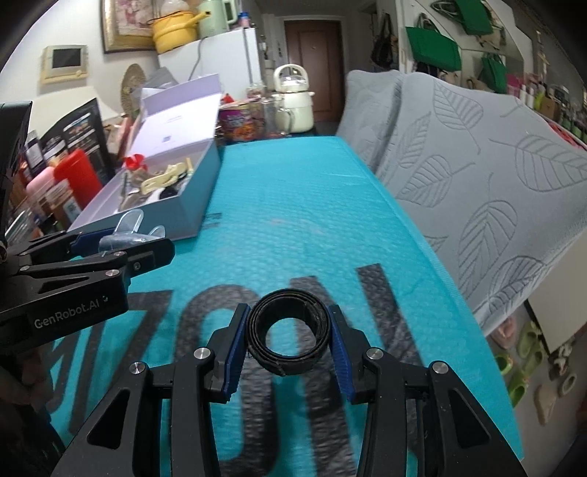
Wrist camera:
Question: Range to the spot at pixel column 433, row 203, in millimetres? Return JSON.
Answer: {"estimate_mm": 316}

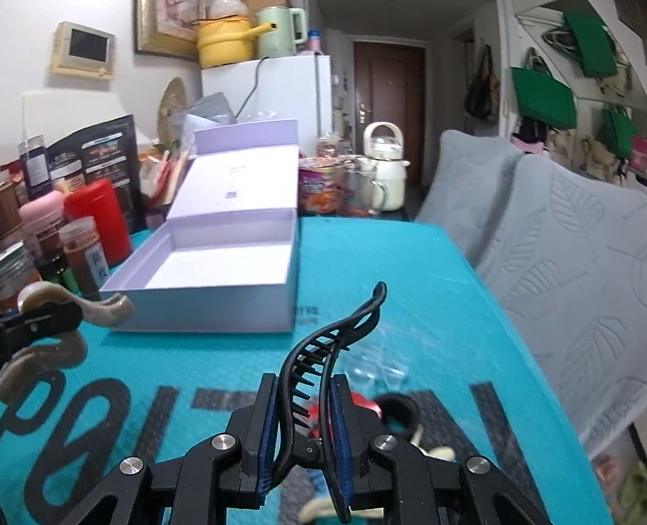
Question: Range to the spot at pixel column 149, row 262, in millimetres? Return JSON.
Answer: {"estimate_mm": 404}

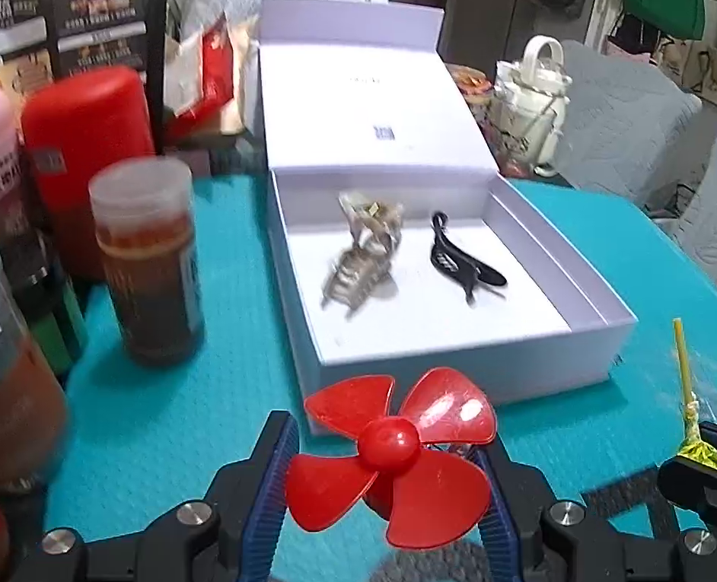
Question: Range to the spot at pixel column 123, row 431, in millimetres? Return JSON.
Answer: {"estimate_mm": 237}

